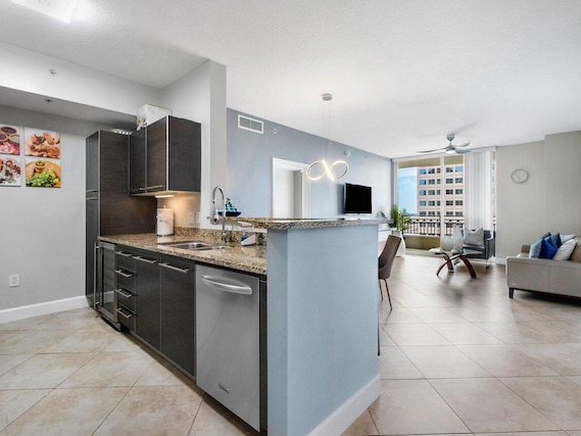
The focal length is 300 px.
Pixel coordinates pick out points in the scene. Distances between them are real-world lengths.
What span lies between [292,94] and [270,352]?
341 cm

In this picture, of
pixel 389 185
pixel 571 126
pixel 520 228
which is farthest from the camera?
pixel 389 185

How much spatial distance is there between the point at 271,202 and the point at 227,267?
3571 millimetres

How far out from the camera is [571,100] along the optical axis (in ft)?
13.1

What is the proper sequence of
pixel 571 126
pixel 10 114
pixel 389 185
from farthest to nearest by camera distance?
pixel 389 185 → pixel 571 126 → pixel 10 114

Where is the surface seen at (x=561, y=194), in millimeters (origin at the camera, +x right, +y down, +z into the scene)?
(5028, -437, 5481)

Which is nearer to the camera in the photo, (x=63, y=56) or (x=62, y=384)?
(x=62, y=384)

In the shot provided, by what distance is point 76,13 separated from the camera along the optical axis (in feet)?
7.79

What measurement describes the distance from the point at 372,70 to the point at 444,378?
2.97 m

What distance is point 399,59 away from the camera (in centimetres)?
299

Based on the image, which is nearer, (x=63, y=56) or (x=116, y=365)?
(x=116, y=365)

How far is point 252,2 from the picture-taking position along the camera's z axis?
87.5 inches

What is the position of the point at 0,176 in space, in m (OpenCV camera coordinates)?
(-2.95, -0.43, 3.12)

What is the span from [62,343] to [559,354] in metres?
4.17

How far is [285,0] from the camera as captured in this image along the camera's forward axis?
7.19ft

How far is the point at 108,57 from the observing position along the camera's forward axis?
3.00m

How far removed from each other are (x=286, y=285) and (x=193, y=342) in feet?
3.09

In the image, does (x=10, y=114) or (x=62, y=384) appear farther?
(x=10, y=114)

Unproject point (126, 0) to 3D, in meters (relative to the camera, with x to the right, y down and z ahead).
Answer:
(-1.19, -1.58, 2.21)

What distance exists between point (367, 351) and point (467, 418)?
63cm

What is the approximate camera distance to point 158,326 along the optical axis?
221cm

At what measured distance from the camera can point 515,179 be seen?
6637 millimetres

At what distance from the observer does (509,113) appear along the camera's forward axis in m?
4.54
